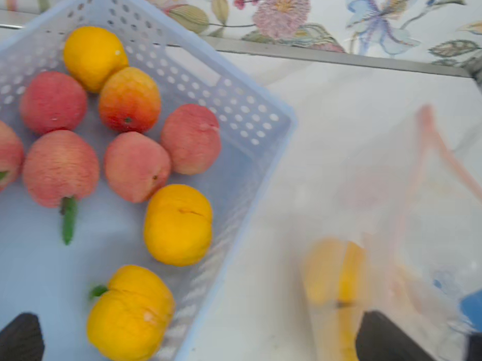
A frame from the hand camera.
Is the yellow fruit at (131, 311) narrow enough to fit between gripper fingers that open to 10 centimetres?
Yes
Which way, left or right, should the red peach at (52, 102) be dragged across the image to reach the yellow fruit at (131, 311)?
Right
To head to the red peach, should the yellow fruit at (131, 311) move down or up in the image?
Up
